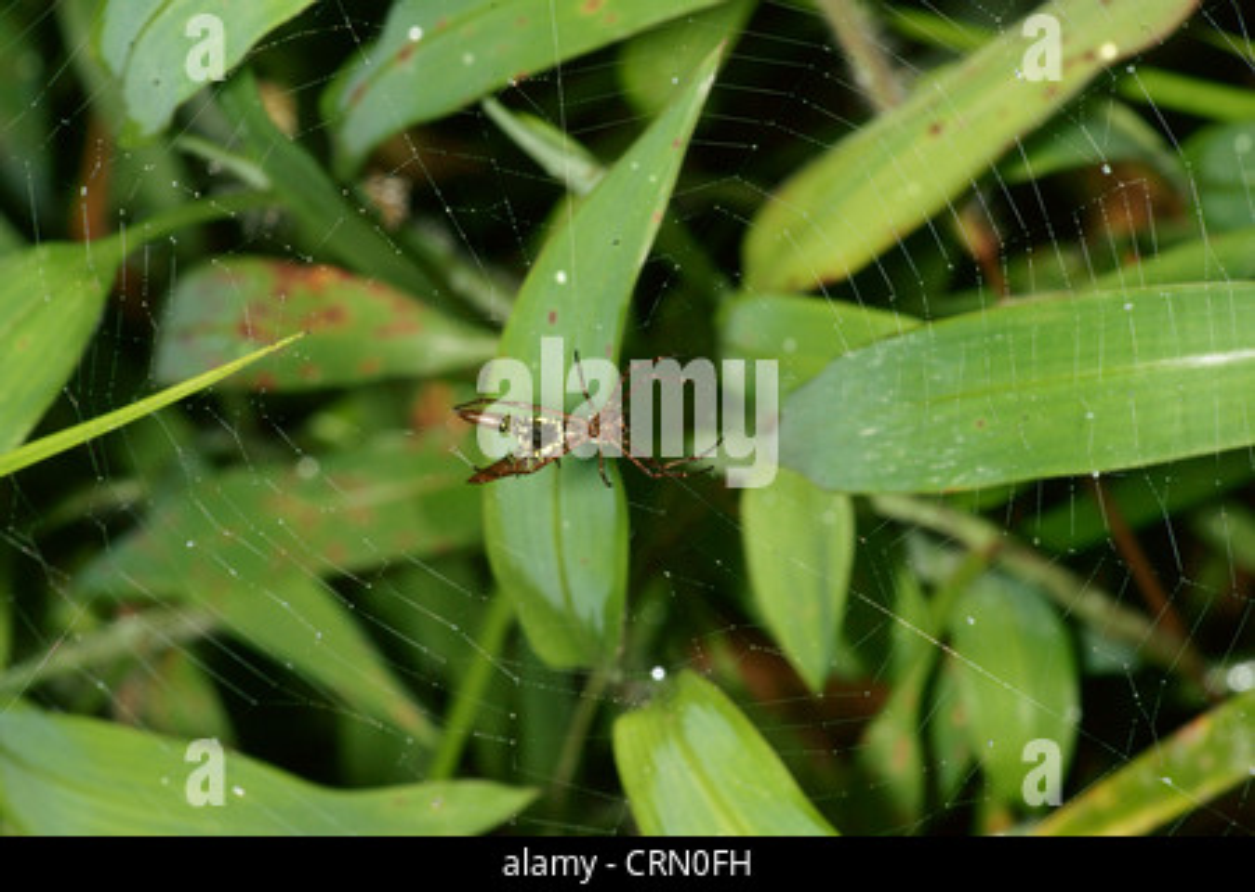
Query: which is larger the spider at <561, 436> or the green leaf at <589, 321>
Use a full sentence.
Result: When the spider at <561, 436> is compared to the green leaf at <589, 321>, the one with the greater longest dimension is the green leaf.
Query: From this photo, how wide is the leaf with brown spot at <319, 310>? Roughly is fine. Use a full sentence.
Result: Side to side, the width of the leaf with brown spot at <319, 310> is about 1 centimetre.
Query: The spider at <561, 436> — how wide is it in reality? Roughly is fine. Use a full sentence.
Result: From the image, the width of the spider at <561, 436> is estimated at 1 centimetre.
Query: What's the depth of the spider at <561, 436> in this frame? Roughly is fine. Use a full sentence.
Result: From where the picture was taken, the spider at <561, 436> is about 15 centimetres away.
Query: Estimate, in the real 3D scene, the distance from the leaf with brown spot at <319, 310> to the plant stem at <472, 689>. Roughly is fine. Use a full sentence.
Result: From the leaf with brown spot at <319, 310> to the plant stem at <472, 689> it is 4 centimetres.
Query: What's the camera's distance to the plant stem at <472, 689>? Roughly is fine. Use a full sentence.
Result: The range from the camera to the plant stem at <472, 689> is 16 centimetres.
